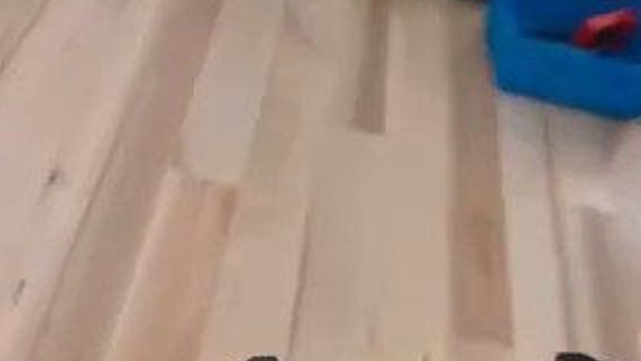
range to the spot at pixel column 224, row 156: 47.5 cm
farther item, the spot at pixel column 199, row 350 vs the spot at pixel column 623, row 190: the spot at pixel column 623, row 190
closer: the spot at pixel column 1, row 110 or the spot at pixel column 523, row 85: the spot at pixel column 1, row 110
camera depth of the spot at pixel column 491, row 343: 42.5 cm
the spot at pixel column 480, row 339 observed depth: 42.5 cm
